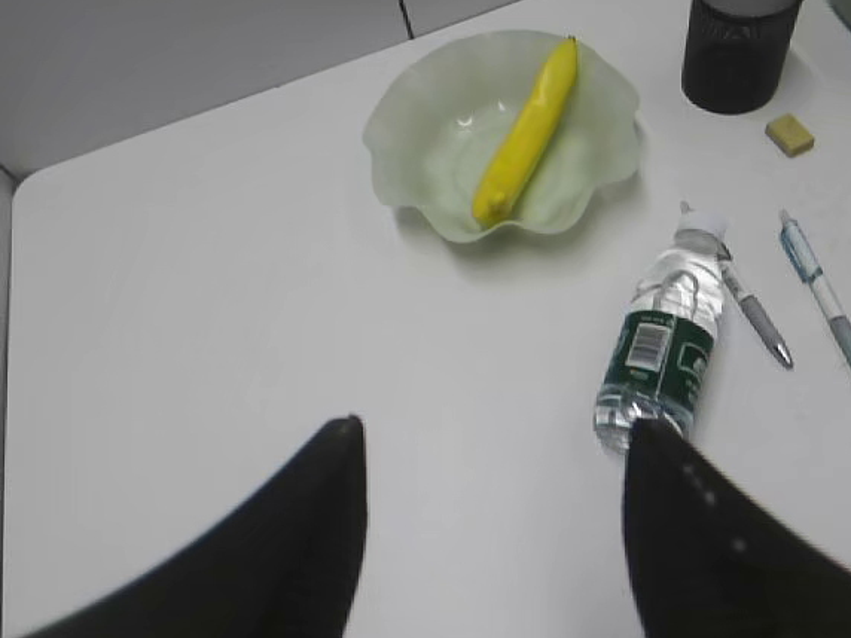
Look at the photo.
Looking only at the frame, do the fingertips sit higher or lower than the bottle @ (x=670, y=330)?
lower
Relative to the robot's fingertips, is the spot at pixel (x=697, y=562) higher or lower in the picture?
lower
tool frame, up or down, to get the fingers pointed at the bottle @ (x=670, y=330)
down
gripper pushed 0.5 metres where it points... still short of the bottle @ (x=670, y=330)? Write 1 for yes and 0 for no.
0
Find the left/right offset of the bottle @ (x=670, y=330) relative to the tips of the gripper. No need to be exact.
12 centimetres right
